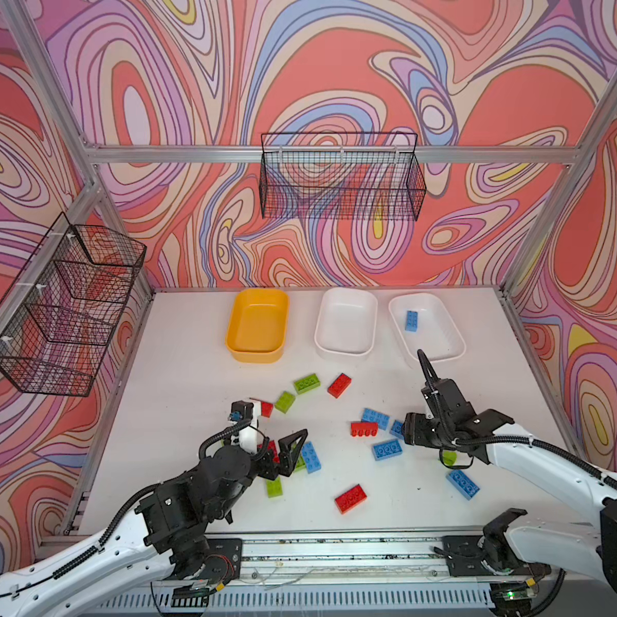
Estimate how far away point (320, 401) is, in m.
0.982
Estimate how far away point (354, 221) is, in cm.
111.8
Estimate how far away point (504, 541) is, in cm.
64.6
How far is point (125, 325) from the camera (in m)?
1.152
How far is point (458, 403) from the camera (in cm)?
68.5
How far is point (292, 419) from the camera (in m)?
0.947
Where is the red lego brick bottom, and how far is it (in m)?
(346, 502), 0.808 m
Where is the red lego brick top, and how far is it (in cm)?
(337, 388), 99.1 cm
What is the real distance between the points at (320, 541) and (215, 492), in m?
0.341
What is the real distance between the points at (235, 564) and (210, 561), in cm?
5.1
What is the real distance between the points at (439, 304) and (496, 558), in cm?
66.8
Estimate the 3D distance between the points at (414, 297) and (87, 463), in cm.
98.0
